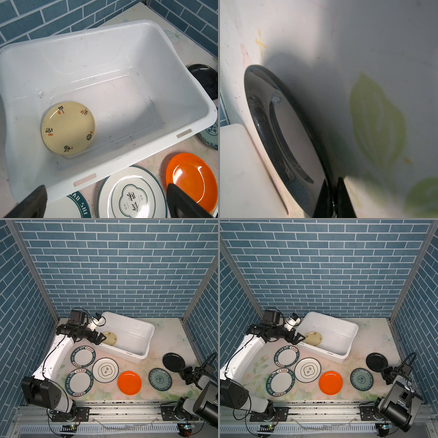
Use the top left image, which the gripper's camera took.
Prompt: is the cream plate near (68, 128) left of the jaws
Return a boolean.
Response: True

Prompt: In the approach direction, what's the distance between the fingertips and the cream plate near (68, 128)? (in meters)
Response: 0.252 meters

